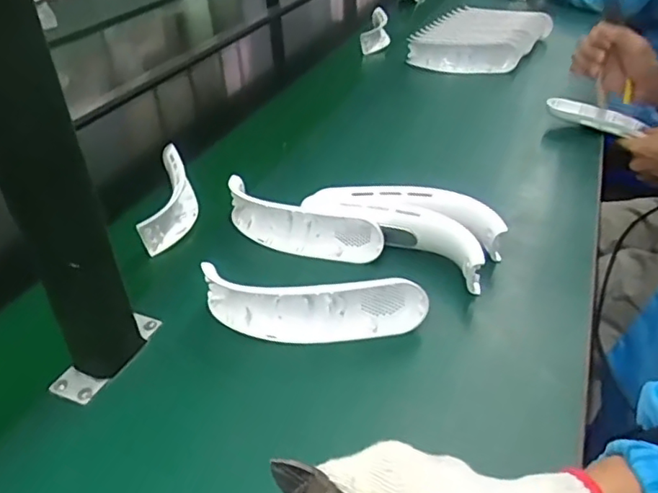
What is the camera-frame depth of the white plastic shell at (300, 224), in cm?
60.2
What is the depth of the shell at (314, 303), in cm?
49.1
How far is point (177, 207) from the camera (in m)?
0.664
